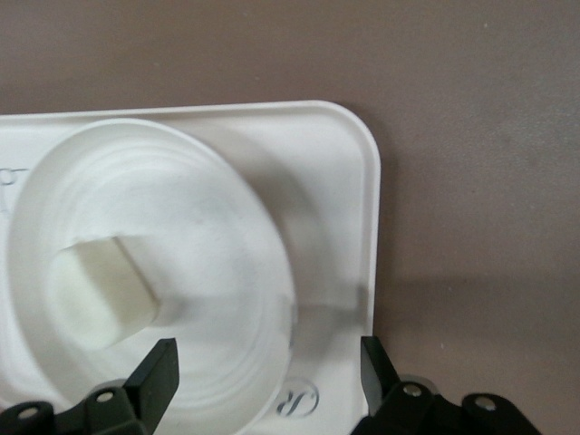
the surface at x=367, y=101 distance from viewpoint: 175 mm
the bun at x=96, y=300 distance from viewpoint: 193 mm
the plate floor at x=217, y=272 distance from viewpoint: 207 mm
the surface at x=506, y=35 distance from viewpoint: 154 mm
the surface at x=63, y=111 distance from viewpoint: 232 mm
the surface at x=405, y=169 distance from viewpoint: 174 mm
